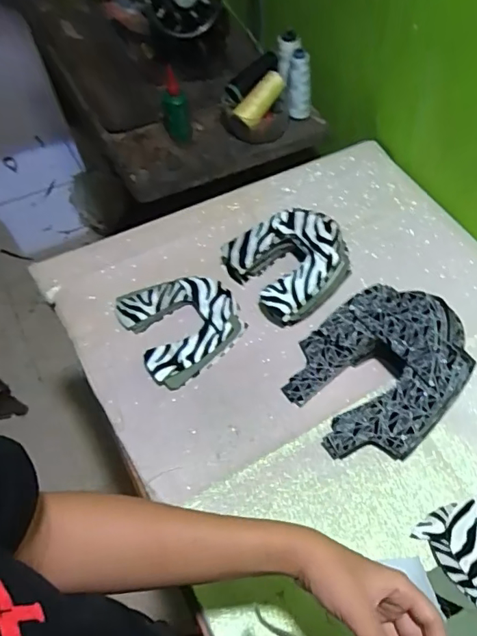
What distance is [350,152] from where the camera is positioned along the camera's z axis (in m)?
0.908

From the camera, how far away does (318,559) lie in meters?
0.360

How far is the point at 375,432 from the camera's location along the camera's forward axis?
1.866ft

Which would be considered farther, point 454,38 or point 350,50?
point 350,50

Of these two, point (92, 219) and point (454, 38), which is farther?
point (92, 219)

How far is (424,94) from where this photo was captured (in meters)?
0.827

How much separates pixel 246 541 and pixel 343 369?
31.3cm

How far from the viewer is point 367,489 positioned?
21.81 inches

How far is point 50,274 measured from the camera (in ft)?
2.567

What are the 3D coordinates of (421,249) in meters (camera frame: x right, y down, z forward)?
(0.287, -0.104, 0.760)

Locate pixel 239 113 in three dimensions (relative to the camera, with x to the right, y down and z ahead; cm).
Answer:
(1.3, -34.4, 91.0)

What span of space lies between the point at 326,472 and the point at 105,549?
0.942ft

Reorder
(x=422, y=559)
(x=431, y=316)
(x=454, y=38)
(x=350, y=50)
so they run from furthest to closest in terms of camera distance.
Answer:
(x=350, y=50), (x=454, y=38), (x=431, y=316), (x=422, y=559)

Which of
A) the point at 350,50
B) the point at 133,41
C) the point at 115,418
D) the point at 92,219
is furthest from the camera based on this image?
the point at 92,219

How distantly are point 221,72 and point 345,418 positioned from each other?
76.3 centimetres

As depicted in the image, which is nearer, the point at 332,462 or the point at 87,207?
the point at 332,462

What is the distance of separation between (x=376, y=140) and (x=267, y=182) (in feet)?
0.767

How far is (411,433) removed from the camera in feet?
1.810

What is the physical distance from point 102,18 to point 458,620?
1.257 m

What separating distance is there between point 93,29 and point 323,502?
1087 mm

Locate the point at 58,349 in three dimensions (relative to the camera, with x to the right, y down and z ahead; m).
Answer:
(-0.517, 0.104, 1.595)

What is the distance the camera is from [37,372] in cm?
158.1

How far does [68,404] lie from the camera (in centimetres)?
155.5
